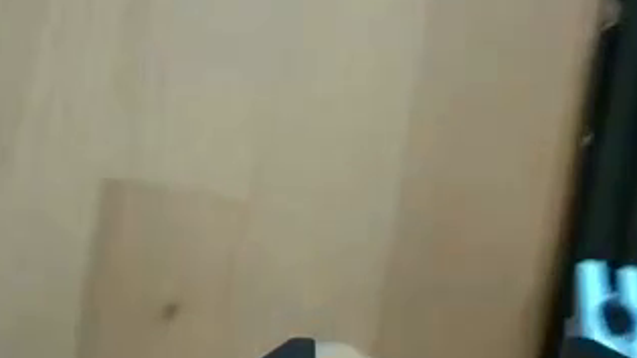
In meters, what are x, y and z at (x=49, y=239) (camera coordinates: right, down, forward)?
(-0.085, 0.020, 0.215)

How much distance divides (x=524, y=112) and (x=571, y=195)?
0.029m

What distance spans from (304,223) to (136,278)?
0.056 metres

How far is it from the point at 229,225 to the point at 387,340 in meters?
0.061

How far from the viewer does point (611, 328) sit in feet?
0.578

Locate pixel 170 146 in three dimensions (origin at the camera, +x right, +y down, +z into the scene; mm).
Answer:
(-46, -9, 212)

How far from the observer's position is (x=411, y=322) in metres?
0.198

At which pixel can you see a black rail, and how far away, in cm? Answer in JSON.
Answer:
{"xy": [609, 191], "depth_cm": 19.3}

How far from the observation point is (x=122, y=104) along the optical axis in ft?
0.706

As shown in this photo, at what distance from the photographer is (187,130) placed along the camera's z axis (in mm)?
212

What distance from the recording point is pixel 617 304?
0.181m

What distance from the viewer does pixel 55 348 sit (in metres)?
0.212

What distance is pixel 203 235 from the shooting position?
209 millimetres

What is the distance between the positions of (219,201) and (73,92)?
58mm

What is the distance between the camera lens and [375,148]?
0.204 m
